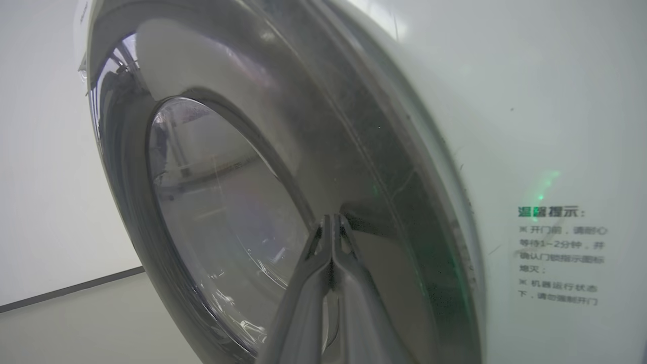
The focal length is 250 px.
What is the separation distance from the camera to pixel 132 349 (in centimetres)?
79.0

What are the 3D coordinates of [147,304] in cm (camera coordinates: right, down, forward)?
(-74.3, 52.2, 104.3)

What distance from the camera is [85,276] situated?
1322mm

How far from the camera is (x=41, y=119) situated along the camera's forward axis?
97.0 cm

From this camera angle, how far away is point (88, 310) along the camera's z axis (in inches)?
43.43

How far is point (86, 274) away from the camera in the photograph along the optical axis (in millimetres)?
1319

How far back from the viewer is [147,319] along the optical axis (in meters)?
0.929

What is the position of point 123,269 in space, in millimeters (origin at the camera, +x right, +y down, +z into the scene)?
(-1115, 491, 1371)

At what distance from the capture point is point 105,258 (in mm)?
1333

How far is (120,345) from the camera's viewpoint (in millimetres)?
828

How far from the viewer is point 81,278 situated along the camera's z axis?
1.316 metres
